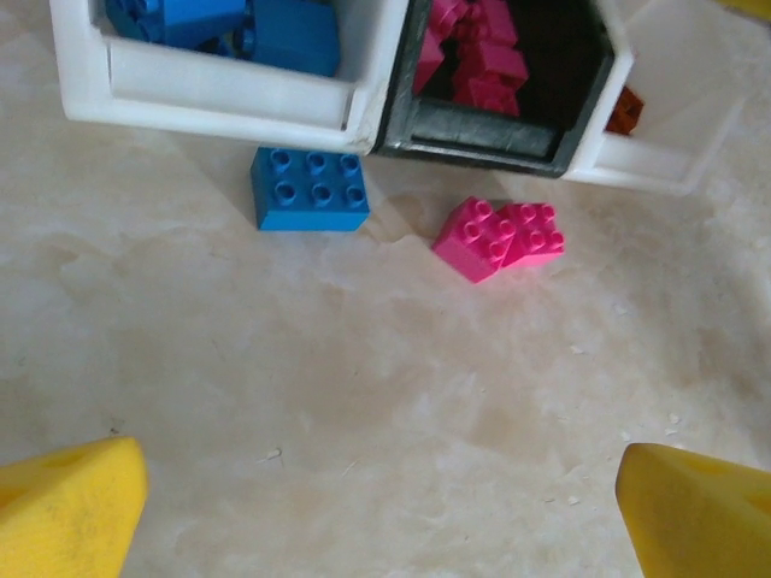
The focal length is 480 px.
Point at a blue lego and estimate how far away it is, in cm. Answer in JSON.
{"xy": [306, 189], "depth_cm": 20.5}
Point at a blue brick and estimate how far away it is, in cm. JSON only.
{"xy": [172, 23], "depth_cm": 17.9}
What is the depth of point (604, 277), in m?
0.300
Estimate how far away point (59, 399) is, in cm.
16.1
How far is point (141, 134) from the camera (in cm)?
20.3
